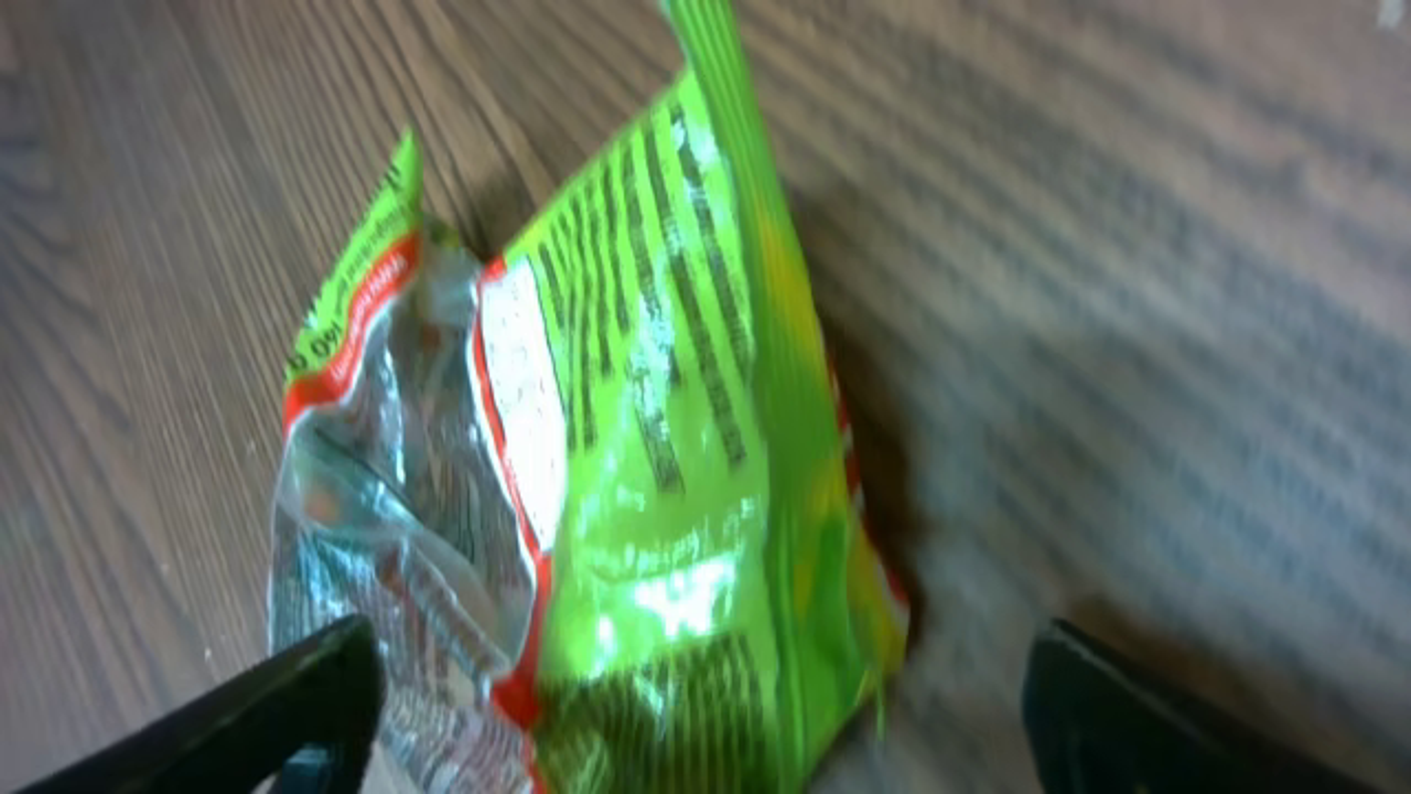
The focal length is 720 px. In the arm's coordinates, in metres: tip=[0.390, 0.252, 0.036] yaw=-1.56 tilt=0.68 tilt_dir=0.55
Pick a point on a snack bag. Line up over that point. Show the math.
Snack bag: pixel (569, 499)
Spot straight below the gripper: (702, 653)
Offset right in the image ≈ -0.023 m
Offset up in the image ≈ 0.020 m
Image right, in the arm's axes = (cos(yaw), sin(yaw)) = (cos(-1.56), sin(-1.56)) = (0.011, -1.000)
Image up, in the arm's axes = (-sin(yaw), cos(yaw)) = (1.000, 0.011)
Move = offset right * image right + offset up * image up = -0.023 * (0.011, -1.000) + 0.020 * (1.000, 0.011) = (0.020, 0.023) m
New position = tip + move = (0.390, 0.252) + (0.020, 0.023) = (0.410, 0.275) m
Distance to move = sqrt(0.020^2 + 0.023^2) = 0.030 m
Lined up before the move (within 0.02 m)? 0.030 >= 0.02, so no
